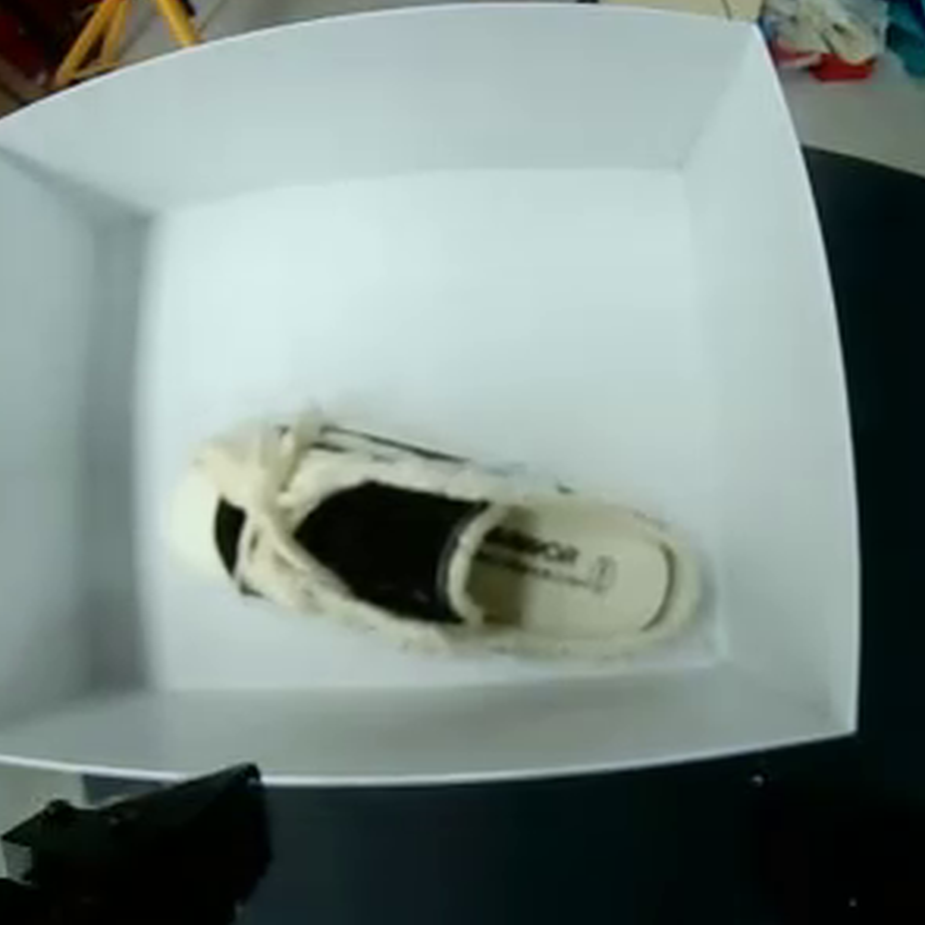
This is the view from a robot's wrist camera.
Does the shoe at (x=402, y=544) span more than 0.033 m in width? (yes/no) yes
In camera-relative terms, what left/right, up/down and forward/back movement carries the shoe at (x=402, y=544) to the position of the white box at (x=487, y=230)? right 0.032 m, then up 0.177 m, then forward 0.061 m
